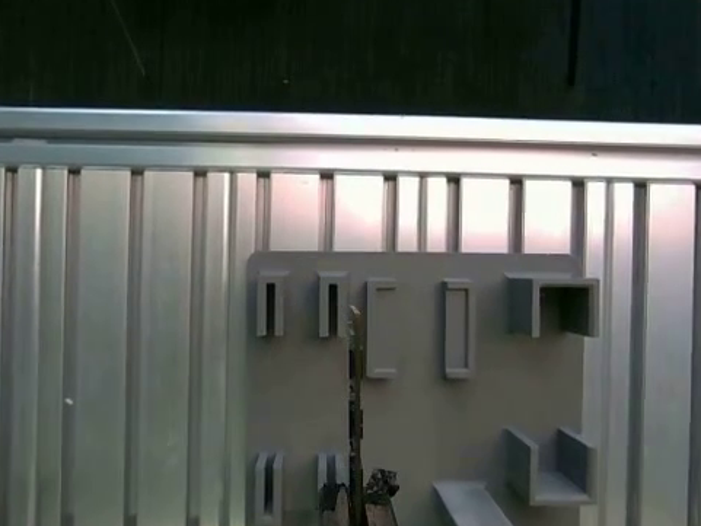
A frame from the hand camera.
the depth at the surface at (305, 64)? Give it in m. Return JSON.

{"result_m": 1.131}

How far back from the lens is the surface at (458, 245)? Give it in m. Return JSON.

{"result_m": 0.364}

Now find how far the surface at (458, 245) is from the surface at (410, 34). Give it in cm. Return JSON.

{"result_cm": 90.6}

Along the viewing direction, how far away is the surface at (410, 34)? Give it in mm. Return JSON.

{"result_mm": 1153}

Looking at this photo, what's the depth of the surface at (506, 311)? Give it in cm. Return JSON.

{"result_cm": 35.9}

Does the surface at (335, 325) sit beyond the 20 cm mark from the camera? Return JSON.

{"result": true}

